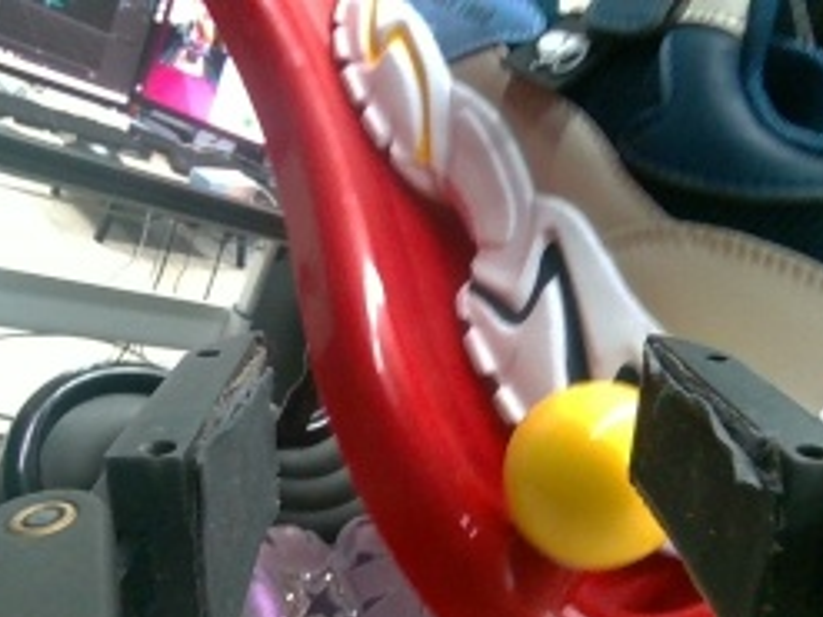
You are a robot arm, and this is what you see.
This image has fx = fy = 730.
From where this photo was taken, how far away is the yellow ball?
11.7 centimetres

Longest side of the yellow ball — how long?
3.0 centimetres

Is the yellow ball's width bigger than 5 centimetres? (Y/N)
N

